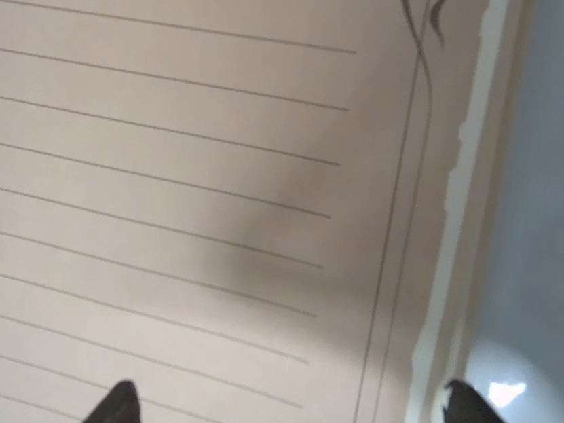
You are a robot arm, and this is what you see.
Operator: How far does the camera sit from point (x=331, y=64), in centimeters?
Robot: The depth is 10.0cm.
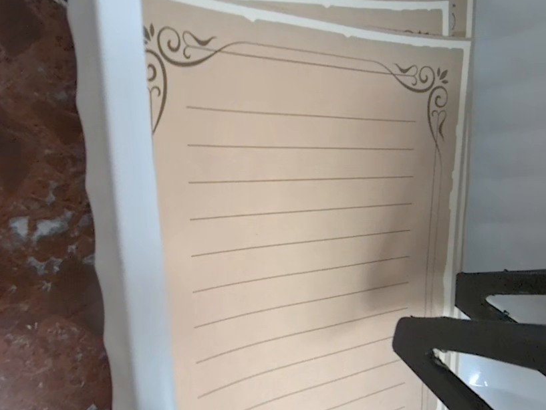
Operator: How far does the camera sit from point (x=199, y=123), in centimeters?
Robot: The depth is 15.5cm.
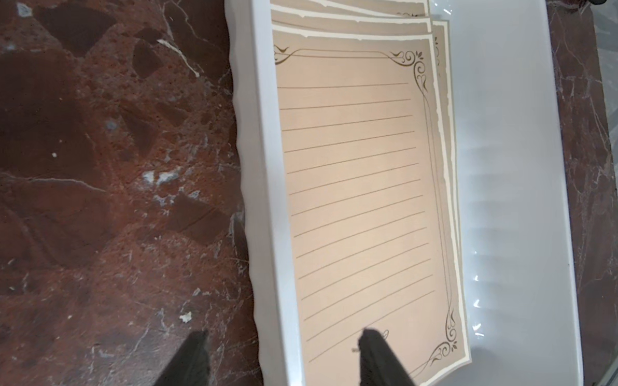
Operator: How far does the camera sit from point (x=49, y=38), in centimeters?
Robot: The depth is 14.6cm.
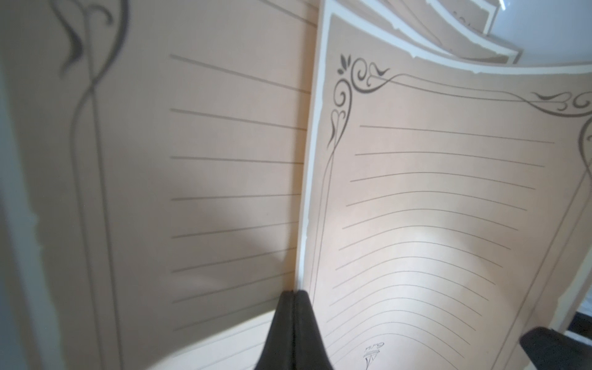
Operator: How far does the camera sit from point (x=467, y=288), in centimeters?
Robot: The depth is 14.0cm.
